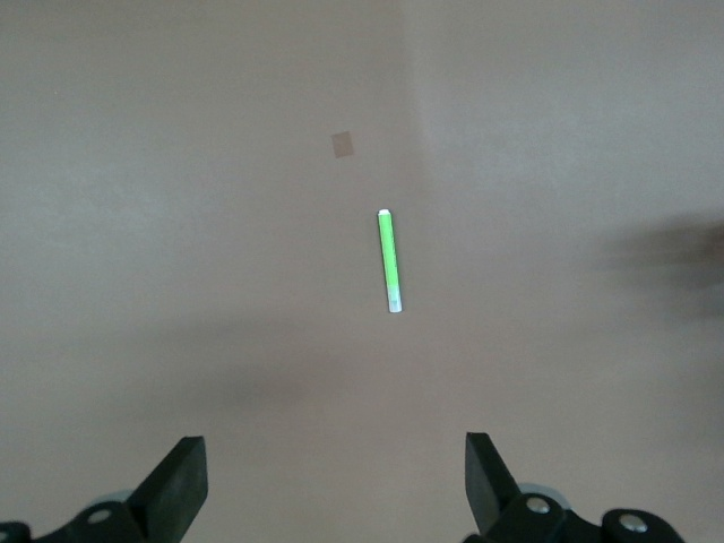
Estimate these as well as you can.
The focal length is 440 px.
Question: Pixel (261, 295) to pixel (445, 67), how far, in cm? Return JSON.
Answer: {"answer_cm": 37.2}

Question: Depth estimate for pixel (80, 238), please. In cm, please. Return JSON.
Answer: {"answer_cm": 57.6}

Question: What's the straight distance from pixel (121, 146) over to pixel (339, 508), in cm? Return JSON.
Answer: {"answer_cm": 56.8}

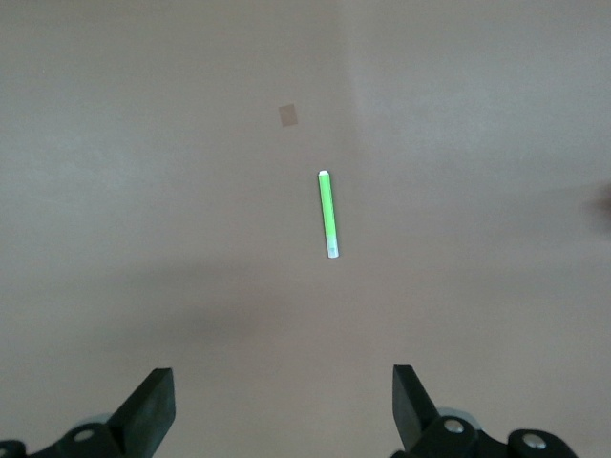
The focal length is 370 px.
Question: Pixel (16, 24) to pixel (151, 429), how far, in cm? Return JSON.
Answer: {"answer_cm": 67.2}

Question: Depth estimate for pixel (16, 24), please. In cm, please. Return JSON.
Answer: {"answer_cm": 54.2}

Question: What's the straight distance from pixel (209, 84) over to pixel (335, 16), in cm? Return JSON.
Answer: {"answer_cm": 20.8}

